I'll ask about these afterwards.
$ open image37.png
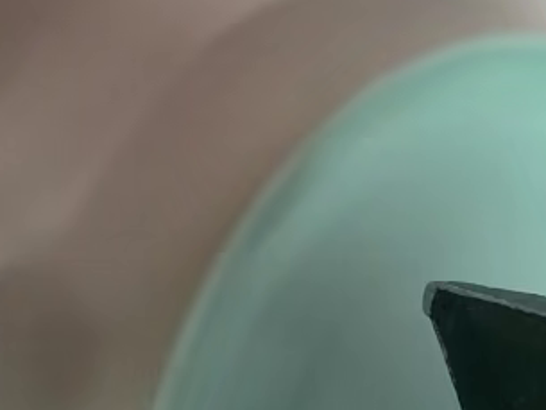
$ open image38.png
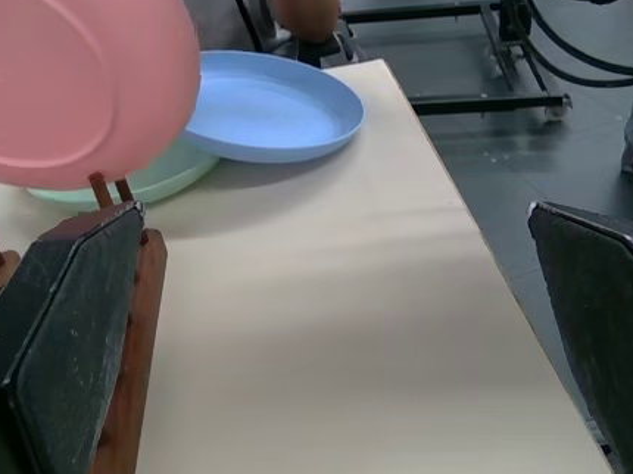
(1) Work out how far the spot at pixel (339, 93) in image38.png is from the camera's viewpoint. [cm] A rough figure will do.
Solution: The depth is 55 centimeters.
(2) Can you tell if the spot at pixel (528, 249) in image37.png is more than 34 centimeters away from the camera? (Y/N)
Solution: N.
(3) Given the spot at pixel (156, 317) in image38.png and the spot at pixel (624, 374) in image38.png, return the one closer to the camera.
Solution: the spot at pixel (624, 374) in image38.png
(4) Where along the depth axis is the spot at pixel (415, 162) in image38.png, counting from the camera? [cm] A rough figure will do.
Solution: About 47 centimeters.
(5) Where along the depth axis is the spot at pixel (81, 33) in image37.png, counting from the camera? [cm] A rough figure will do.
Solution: That's 12 centimeters.
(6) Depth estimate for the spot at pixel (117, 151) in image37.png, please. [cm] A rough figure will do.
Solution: I'd estimate 12 centimeters.
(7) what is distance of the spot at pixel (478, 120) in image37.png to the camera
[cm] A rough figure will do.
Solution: About 17 centimeters from the camera.
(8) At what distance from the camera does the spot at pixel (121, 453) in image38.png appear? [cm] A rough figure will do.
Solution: 27 centimeters.
